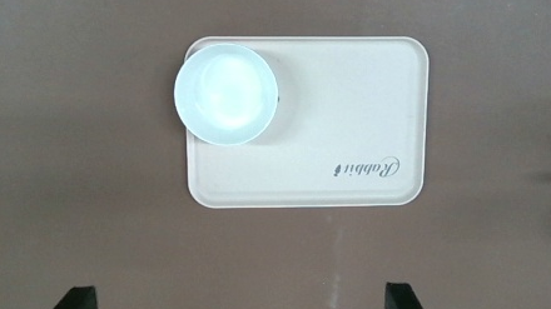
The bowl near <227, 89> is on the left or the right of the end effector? Left for the bowl near <227, 89>.
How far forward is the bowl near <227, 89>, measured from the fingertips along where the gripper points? Around 0.436 m forward.
